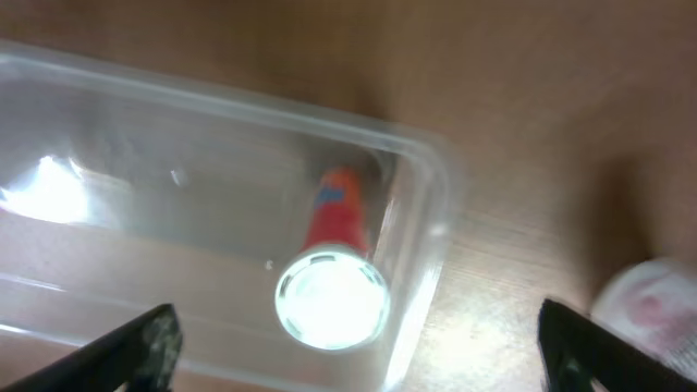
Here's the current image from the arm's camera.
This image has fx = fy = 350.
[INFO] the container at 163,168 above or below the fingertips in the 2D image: above
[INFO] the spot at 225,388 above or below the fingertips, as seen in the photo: below
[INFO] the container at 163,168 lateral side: left
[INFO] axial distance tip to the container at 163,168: 16.0 centimeters
